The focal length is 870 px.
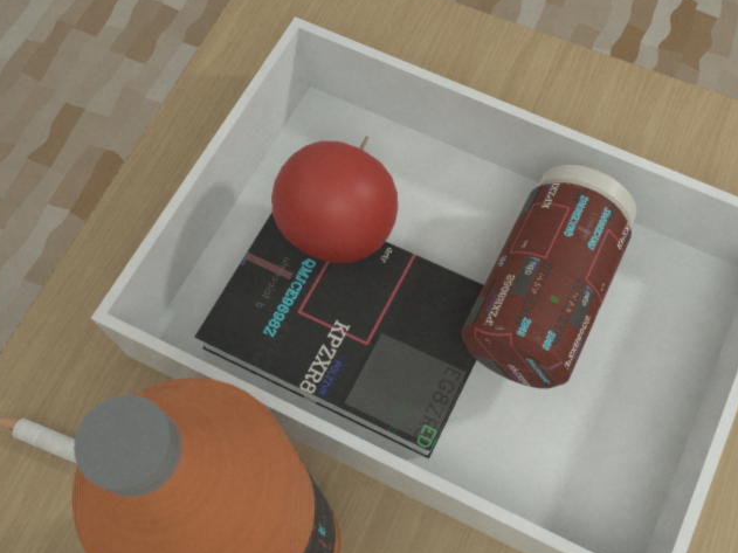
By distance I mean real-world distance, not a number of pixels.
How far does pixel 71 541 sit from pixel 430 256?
1.009ft

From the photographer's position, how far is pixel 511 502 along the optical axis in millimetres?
566

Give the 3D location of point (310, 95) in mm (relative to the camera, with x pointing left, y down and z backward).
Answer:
(46, -144, -698)

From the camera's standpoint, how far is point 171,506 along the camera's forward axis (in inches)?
11.89

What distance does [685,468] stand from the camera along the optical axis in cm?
54.2

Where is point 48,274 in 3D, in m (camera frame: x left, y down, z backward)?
(0.496, -0.004, -1.385)

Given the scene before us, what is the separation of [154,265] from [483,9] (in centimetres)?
112.3

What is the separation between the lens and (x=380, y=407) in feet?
1.868

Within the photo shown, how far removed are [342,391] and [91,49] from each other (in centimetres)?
117.8

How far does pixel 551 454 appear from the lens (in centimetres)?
57.6

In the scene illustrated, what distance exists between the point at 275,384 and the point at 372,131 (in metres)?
0.213

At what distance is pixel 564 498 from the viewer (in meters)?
0.564

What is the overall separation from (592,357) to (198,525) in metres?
0.362

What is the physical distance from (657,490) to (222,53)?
0.474m

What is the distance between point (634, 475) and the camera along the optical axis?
0.568 meters

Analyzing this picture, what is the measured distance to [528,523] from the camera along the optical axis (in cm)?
49.1

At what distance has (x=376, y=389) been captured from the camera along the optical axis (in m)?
0.574

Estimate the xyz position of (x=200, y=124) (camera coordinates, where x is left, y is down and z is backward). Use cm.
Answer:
(13.2, -12.0, -69.5)
